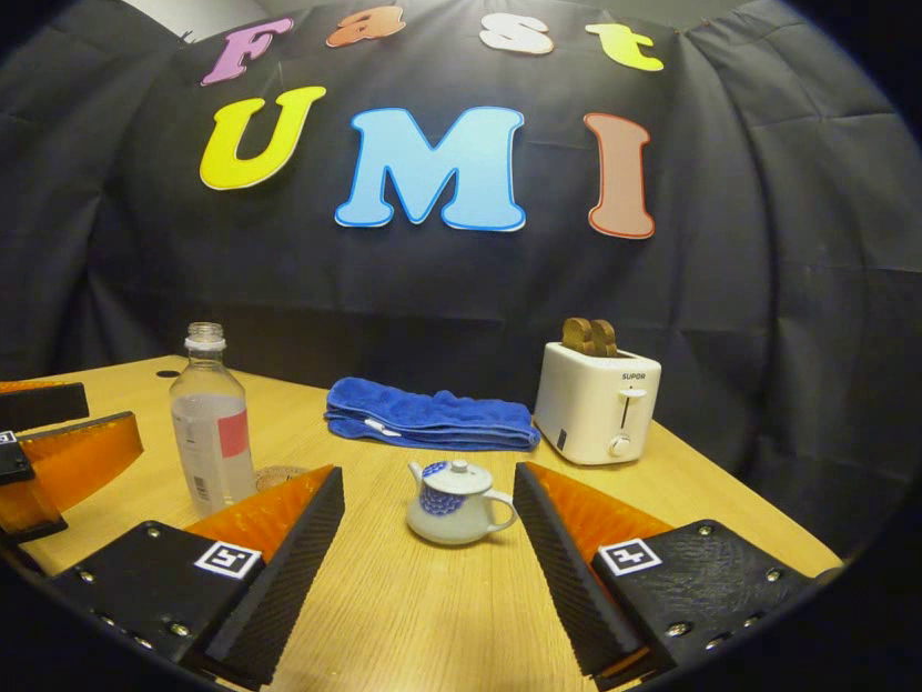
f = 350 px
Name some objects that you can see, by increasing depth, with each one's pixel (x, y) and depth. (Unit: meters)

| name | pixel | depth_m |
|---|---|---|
| clear plastic bottle | [208, 403] | 0.189 |
| white and blue teapot | [449, 508] | 0.241 |
| round woven coaster | [267, 478] | 0.314 |
| white toaster | [593, 410] | 0.404 |
| blue towel | [356, 407] | 0.514 |
| blue letter M | [476, 151] | 0.612 |
| yellow letter U | [222, 168] | 0.634 |

